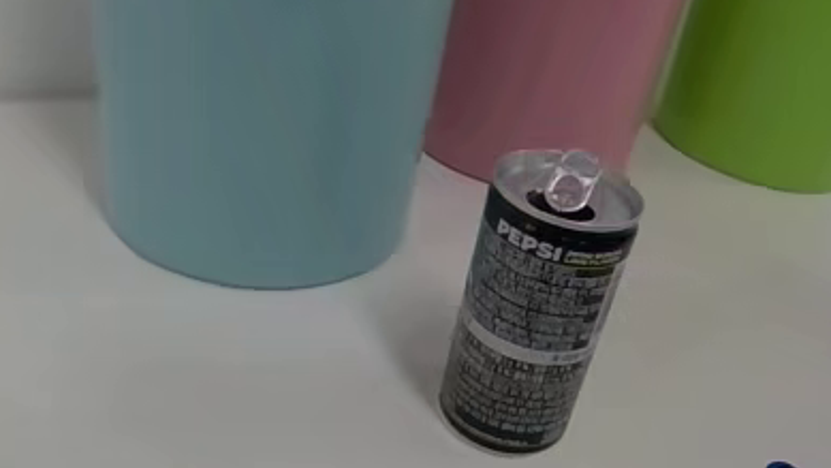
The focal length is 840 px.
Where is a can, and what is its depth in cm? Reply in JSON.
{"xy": [541, 302], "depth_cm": 28.0}
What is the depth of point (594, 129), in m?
0.494
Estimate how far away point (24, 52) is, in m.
0.462
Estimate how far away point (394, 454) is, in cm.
30.8
